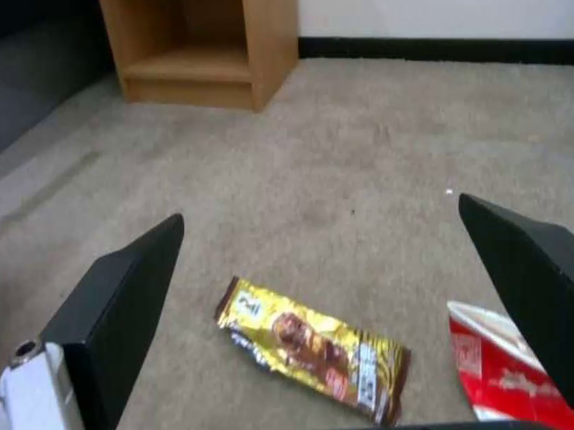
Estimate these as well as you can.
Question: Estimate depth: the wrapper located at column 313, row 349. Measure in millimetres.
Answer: Maybe 350 mm.

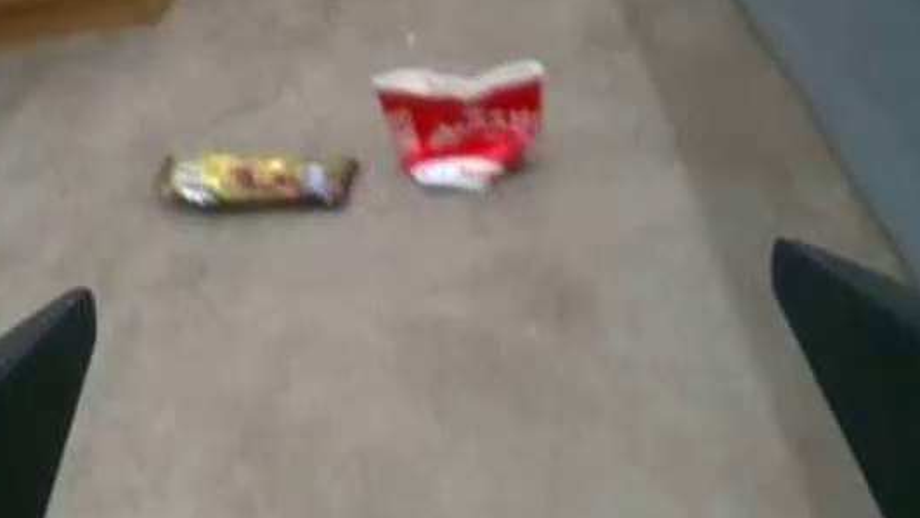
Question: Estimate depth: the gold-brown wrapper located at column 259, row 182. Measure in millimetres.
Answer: Maybe 858 mm.

